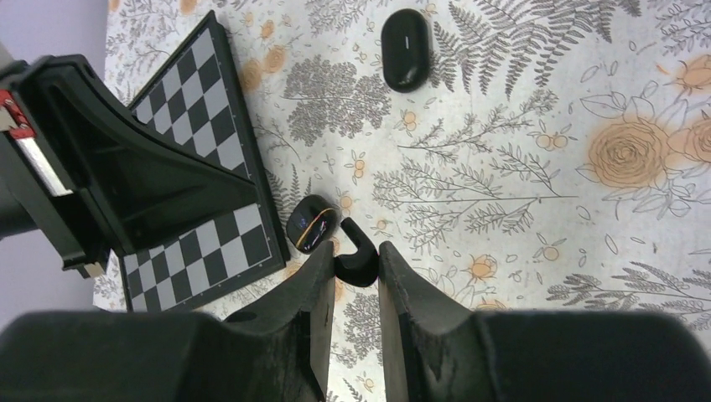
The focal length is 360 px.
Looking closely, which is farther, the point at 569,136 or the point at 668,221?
the point at 569,136

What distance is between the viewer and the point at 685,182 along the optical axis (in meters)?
0.208

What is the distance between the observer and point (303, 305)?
8.2 centimetres

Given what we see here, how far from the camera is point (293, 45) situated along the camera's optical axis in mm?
377

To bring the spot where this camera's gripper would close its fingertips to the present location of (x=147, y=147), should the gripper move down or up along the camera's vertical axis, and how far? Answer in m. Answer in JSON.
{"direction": "up", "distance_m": 0.048}

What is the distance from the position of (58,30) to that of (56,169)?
0.633m

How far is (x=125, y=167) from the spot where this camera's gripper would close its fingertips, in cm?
13.3

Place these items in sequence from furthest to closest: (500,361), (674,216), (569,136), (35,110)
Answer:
(569,136), (674,216), (35,110), (500,361)

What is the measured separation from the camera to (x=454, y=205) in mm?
281

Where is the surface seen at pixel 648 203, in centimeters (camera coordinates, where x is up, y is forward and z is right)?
(0.1, 21.7, 17.5)

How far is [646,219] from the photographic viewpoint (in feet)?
0.712

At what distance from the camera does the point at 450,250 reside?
28.2cm

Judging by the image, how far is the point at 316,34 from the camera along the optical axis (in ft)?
1.184

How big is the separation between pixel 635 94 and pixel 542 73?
0.057 m

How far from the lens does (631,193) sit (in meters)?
0.221

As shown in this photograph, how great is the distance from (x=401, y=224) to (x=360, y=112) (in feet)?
0.358

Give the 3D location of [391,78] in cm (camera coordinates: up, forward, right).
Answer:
(10.2, 29.2, 2.7)

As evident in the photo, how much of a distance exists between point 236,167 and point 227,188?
0.588ft

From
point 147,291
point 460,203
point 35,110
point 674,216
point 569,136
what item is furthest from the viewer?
point 147,291

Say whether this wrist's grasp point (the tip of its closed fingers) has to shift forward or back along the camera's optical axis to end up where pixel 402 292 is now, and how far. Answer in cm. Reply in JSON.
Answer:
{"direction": "back", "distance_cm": 5.9}

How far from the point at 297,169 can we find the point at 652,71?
28.9 cm

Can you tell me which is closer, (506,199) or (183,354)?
(183,354)

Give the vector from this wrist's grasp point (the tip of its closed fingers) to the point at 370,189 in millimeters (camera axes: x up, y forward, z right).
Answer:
(32, 173, 11)

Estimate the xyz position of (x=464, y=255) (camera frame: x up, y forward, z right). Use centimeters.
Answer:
(-3.8, 27.6, 8.0)

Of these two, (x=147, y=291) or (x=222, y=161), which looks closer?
(x=222, y=161)

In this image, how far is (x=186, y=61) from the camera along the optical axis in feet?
1.466

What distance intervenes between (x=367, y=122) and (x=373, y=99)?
0.021 m
